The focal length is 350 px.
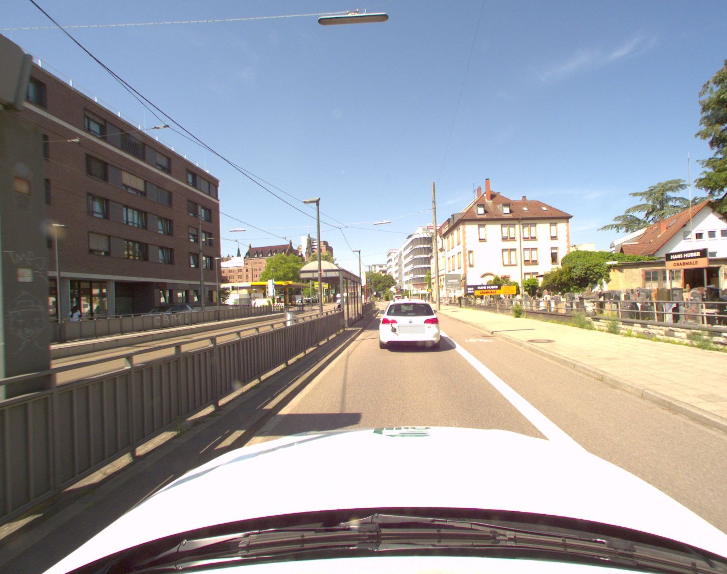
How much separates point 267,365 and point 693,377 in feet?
23.6

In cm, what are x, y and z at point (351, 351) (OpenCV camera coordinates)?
(-28, 177, 991)

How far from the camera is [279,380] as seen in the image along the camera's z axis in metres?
6.25

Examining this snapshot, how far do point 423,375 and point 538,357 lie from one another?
3.31 meters

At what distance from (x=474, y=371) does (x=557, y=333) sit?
605 cm

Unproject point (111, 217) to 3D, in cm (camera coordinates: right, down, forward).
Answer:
(-2020, -553, 3076)

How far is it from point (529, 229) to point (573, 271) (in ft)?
54.7

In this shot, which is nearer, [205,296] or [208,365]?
[208,365]

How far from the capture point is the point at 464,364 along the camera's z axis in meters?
7.51

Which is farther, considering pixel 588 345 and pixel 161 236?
pixel 161 236

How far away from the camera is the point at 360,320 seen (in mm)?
20667

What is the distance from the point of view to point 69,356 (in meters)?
13.1

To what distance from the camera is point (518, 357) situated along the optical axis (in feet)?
26.2

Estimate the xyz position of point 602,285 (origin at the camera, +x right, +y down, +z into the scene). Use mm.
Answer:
(21167, -171, 29068)

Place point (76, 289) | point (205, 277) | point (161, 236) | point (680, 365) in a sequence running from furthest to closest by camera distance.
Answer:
point (205, 277) → point (161, 236) → point (76, 289) → point (680, 365)

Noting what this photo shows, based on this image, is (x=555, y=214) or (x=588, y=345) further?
(x=555, y=214)

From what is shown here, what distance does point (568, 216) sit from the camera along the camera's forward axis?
4576cm

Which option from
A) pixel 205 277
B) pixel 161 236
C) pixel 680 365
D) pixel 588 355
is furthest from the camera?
pixel 205 277

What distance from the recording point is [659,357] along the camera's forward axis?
6552mm

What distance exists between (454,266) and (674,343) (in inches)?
1757

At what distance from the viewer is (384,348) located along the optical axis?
379 inches

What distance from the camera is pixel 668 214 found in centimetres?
6998

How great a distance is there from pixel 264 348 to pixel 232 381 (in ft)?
3.90
